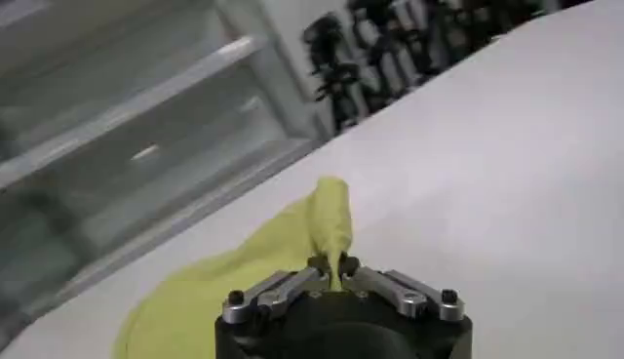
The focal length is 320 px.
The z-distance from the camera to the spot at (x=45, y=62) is 117.1 centimetres.
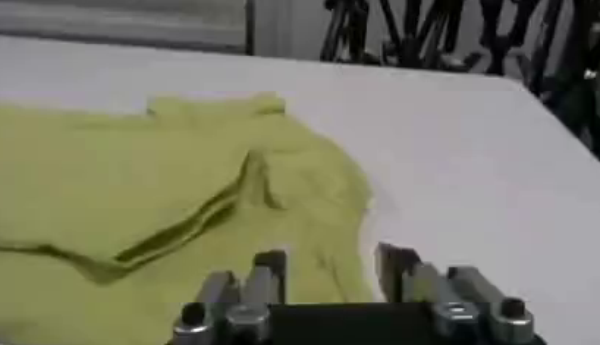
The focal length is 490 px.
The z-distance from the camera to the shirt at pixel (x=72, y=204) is 37.6 centimetres.
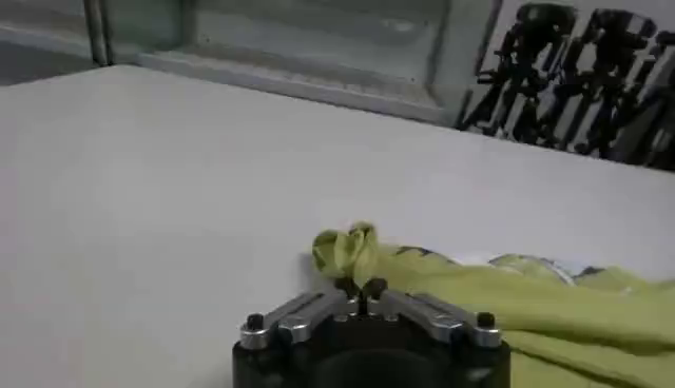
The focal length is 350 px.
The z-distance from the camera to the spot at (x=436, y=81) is 117.4 centimetres.
